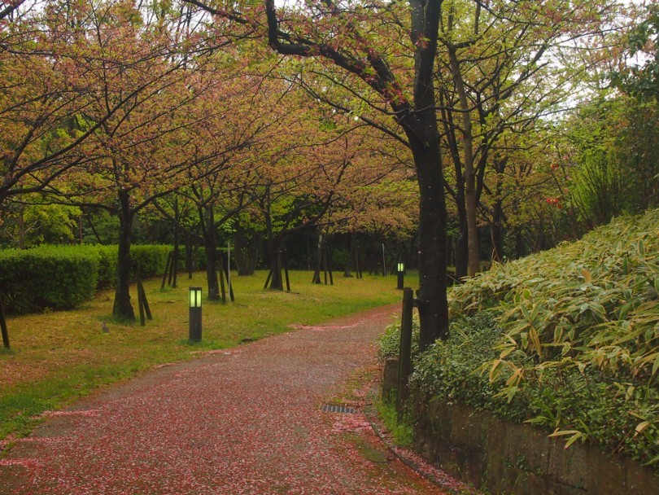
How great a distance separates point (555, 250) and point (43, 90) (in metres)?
8.55

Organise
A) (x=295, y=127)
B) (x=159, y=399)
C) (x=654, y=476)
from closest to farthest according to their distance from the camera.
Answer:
1. (x=654, y=476)
2. (x=159, y=399)
3. (x=295, y=127)

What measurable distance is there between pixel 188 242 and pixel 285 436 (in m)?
27.1

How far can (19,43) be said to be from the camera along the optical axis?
713 cm

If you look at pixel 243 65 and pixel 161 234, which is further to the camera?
pixel 161 234

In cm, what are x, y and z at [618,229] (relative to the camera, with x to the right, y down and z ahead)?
(375, -23, 758)

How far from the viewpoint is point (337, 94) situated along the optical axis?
456 inches

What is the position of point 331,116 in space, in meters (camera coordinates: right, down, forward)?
(0.04, -2.74, 12.17)

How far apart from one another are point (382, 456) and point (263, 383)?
11.4 feet

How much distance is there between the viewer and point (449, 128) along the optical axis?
41.8 feet

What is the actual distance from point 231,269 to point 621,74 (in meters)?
37.1

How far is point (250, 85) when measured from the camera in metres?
14.4

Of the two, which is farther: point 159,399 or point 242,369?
point 242,369

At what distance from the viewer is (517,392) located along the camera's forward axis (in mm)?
4219

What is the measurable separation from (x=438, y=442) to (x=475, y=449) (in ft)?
1.96

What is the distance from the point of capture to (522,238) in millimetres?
33469

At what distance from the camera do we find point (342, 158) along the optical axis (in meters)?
20.8

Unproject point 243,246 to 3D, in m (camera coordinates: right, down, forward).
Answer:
(-5.68, -0.08, 38.62)

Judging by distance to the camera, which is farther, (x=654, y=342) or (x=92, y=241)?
(x=92, y=241)

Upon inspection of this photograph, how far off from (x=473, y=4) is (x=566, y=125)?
11.6ft

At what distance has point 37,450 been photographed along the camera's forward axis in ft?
18.1

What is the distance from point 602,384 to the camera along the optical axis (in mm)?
3836

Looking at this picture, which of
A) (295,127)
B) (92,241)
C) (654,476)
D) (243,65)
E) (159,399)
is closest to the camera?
(654,476)
